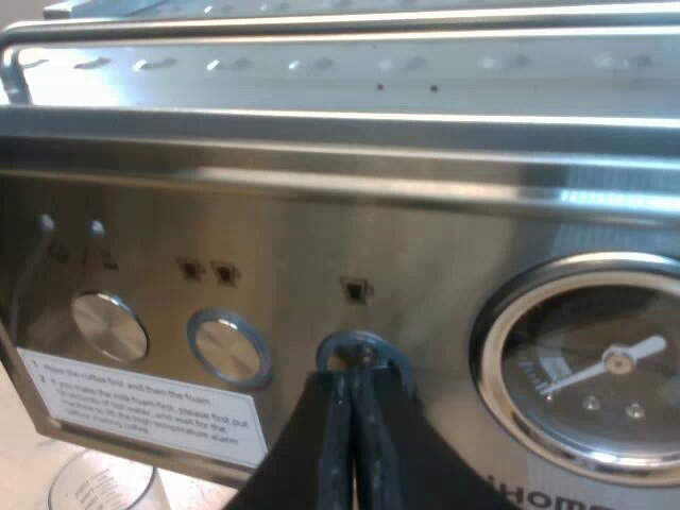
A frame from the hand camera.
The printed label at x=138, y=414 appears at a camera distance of 6 inches.
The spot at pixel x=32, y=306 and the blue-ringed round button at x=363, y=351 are 3 inches apart.
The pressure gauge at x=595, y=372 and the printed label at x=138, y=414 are 4 inches apart.
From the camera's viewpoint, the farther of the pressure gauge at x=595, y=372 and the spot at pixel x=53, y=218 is the spot at pixel x=53, y=218.
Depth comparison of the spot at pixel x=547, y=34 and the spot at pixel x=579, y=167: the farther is the spot at pixel x=547, y=34.
